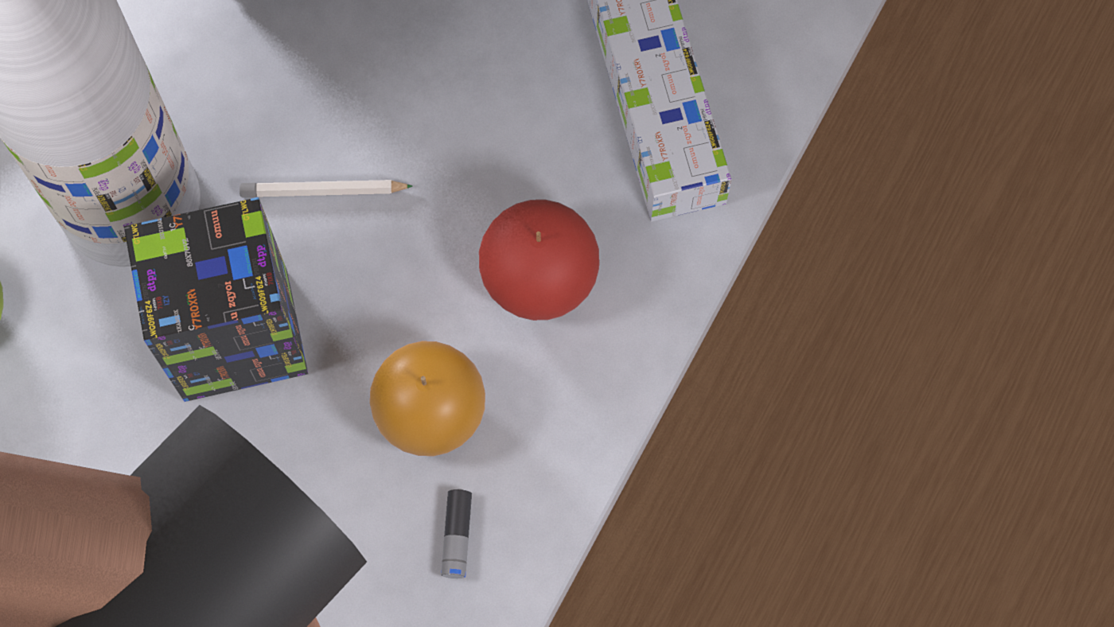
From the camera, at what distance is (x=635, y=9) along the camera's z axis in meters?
1.184

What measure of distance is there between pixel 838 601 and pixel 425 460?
937 millimetres

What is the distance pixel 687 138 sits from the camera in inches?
45.51

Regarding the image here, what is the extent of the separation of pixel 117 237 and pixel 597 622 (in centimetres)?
95.9

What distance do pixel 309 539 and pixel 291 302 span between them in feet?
1.316

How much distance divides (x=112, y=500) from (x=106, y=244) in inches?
16.40

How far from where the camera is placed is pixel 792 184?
2119mm

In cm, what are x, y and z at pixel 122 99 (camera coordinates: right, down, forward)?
(-22.7, -11.2, 100.0)

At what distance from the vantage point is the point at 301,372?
1144 millimetres

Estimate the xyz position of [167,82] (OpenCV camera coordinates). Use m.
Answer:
(-0.247, -0.147, 1.213)

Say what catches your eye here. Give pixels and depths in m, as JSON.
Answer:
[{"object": "pencil", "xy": [321, 188], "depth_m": 1.181}, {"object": "box", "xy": [216, 299], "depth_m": 1.039}]

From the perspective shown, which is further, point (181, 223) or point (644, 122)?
point (644, 122)

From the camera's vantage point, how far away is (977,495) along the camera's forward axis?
6.579 feet

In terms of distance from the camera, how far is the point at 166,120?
3.564 ft

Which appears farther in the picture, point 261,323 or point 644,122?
point 644,122

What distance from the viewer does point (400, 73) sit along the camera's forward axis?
47.85 inches

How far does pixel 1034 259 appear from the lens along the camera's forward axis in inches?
82.30

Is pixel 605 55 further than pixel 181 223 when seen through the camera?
Yes
